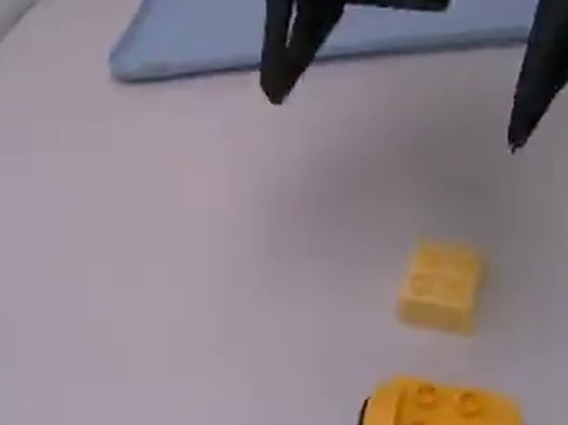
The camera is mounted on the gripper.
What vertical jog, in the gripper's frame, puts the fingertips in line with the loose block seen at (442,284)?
down by 11.5 cm

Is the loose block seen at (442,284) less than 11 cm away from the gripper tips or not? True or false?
false

